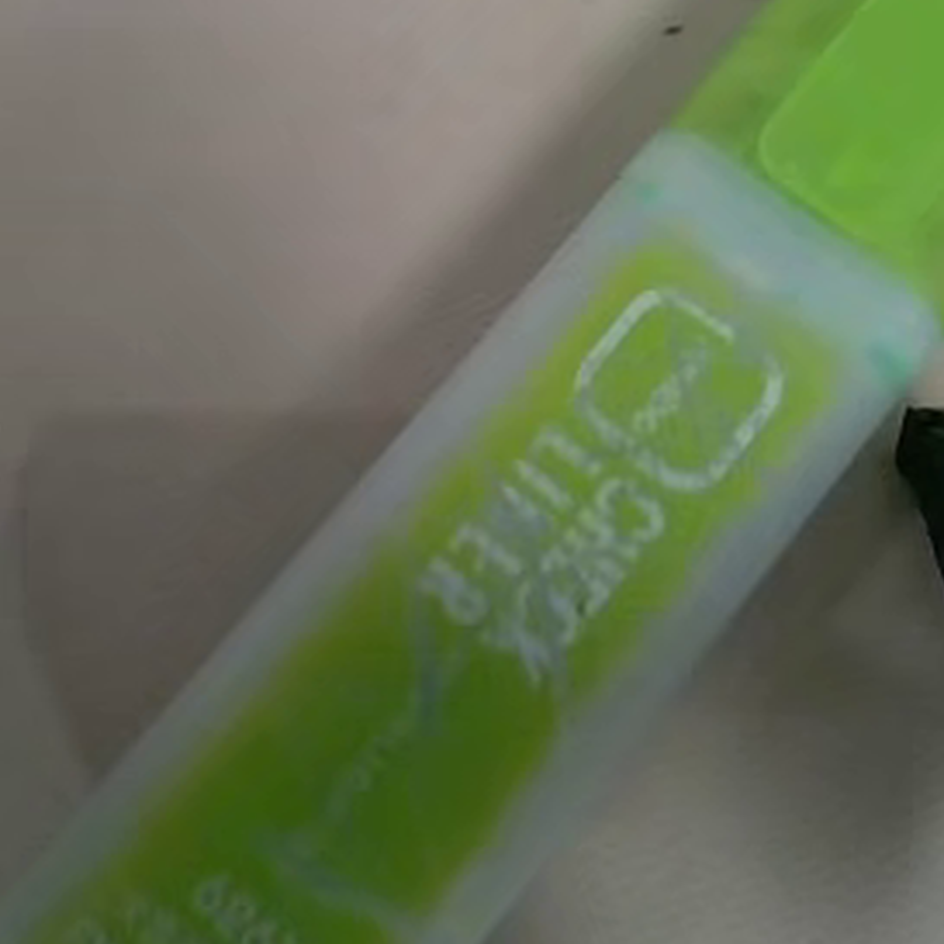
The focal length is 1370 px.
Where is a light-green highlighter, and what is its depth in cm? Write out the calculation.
Pixel: (316, 835)
Edge pixels: (418, 417), (708, 642)
Apparent size = √((708 - 418)² + (642 - 417)²) = 367 px
Physical size ≈ 2.3 cm
Distance = focal length · physical size / apparent size = 1370 · 2.3 / 367 = 8.6 cm
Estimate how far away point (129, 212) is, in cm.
11.3
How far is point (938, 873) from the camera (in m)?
0.094
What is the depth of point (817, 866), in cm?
9.5
